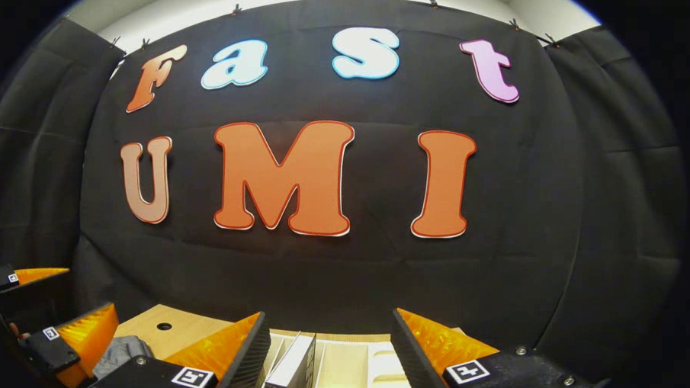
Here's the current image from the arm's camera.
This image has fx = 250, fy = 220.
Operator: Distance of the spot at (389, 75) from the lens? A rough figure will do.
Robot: 0.58 m
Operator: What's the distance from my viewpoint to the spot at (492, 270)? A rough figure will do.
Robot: 0.63 m
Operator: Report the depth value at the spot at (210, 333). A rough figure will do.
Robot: 0.55 m
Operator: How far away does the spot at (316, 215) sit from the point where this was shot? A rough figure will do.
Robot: 0.60 m
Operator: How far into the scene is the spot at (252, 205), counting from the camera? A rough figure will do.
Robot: 0.61 m
